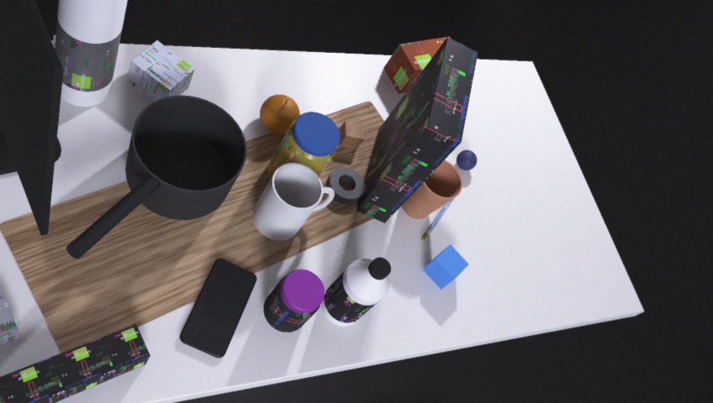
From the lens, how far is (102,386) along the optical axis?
0.939 metres

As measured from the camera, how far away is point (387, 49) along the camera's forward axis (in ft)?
9.353

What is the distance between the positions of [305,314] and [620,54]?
9.700ft

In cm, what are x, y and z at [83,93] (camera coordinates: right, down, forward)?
(-42.1, -16.7, 109.6)

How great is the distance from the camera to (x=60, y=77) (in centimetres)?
63.0

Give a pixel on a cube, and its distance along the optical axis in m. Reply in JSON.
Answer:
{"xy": [446, 267], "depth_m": 1.195}

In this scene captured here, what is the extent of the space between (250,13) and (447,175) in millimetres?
1646

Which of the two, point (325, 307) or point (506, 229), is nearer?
point (325, 307)

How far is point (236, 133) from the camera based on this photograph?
43.82 inches

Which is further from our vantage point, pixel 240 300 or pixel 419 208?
pixel 419 208

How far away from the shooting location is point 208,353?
3.316 ft

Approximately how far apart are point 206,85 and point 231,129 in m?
0.161

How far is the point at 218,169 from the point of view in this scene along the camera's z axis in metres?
1.161

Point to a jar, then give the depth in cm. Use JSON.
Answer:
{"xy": [293, 300], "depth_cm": 100.2}

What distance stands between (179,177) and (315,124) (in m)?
0.232

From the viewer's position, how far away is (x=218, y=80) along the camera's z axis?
4.115ft

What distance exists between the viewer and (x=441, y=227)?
1293 mm

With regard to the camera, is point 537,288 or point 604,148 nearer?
point 537,288

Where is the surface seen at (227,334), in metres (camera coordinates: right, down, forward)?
(-0.187, 0.193, 1.030)
